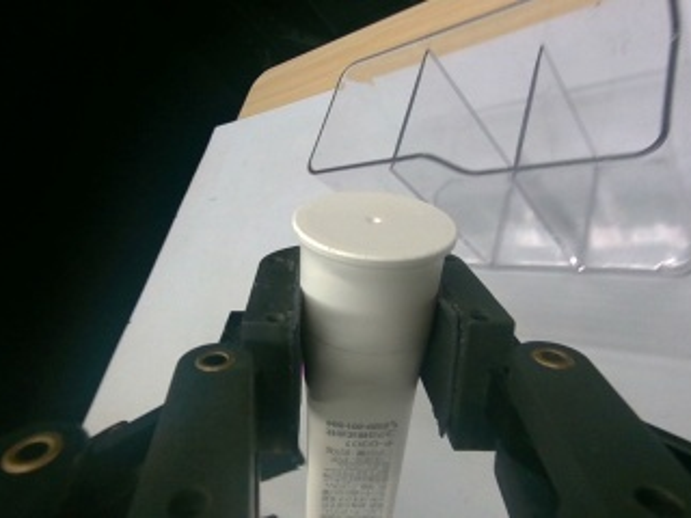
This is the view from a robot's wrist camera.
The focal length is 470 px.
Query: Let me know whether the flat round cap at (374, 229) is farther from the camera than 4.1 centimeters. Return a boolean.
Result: true
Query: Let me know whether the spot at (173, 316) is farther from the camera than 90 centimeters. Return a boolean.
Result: false
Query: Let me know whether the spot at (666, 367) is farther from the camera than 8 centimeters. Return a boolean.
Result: true
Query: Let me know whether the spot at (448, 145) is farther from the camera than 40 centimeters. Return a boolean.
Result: false
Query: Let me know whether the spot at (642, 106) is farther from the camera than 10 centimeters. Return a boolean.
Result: true
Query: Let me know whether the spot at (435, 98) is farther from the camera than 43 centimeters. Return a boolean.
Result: false
